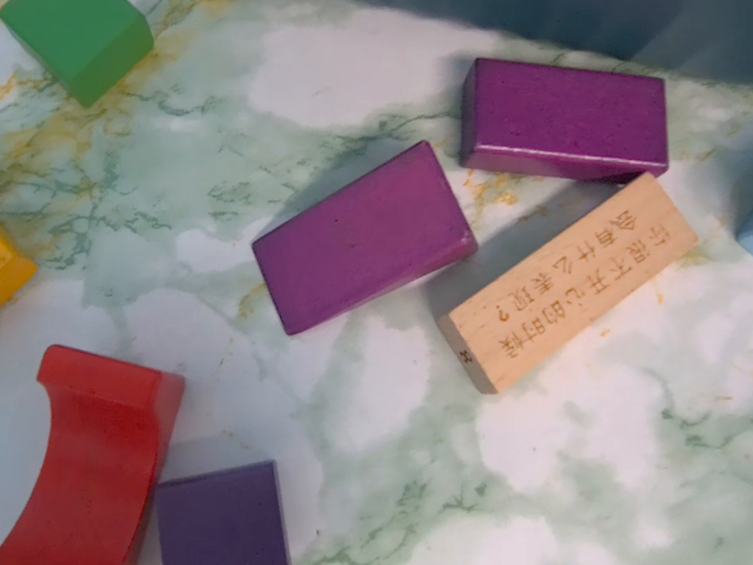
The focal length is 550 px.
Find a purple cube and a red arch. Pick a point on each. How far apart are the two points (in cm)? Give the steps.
Purple cube: pixel (222, 533), depth ≈ 13.5 cm
Red arch: pixel (74, 499), depth ≈ 13.3 cm
Difference in the image plane ≈ 3.7 cm
Depth difference = 13.5 − 13.3 = 0.2 cm
Total distance = √(difference in the image plane² + depth difference²) = √(3.7² + 0.2²) = 3.7 cm
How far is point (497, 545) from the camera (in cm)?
15.4
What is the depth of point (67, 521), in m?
0.132
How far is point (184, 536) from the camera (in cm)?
13.4
